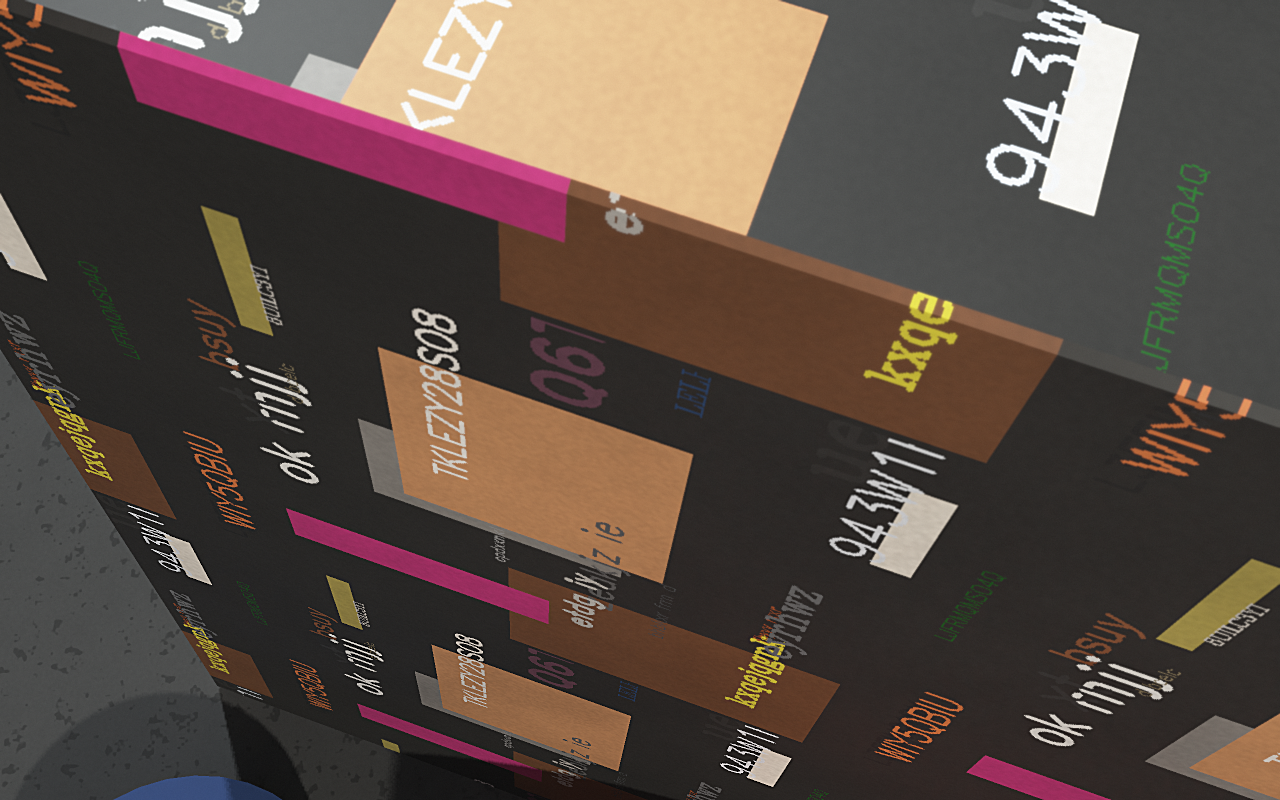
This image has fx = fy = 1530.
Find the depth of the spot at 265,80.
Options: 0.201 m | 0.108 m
0.108 m

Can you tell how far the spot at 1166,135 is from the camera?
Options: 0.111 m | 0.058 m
0.111 m

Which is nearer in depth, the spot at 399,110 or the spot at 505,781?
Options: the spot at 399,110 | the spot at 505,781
the spot at 399,110

